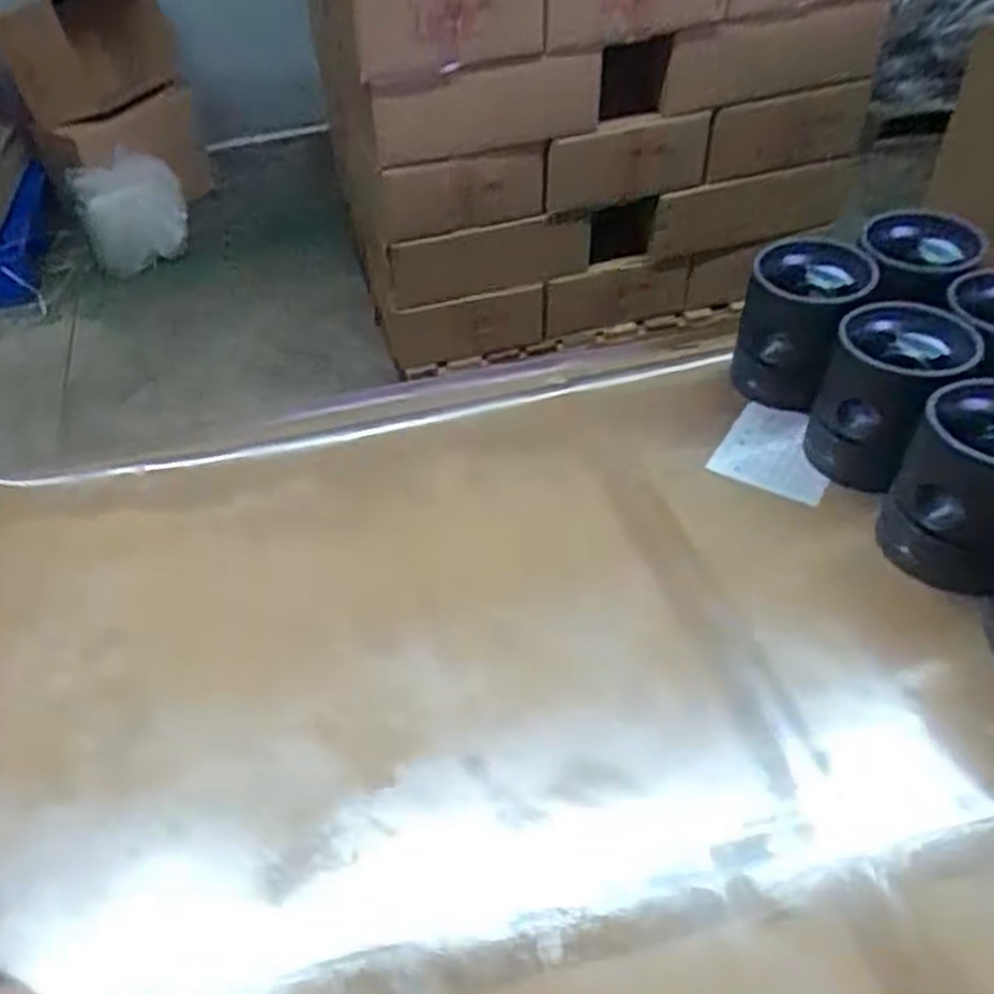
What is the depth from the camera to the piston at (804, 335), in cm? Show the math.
Edges: (827, 239), (770, 408)
Physical size across the line of sight ≈ 15.0 cm
Size in pixels = √((827 - 770)² + (408 - 239)²) = 178 px
Focal length ≈ 850 px
Distance = focal length · physical size / size in pixels = 850 · 15.0 / 178 = 71.6 cm
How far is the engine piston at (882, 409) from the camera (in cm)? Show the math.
Edges: (944, 310), (822, 476)
Physical size across the line of sight ≈ 15.5 cm
Size in pixels = √((944 - 822)² + (476 - 310)²) = 206 px
Distance = focal length · physical size / size in pixels = 850 · 15.5 / 206 = 64.0 cm
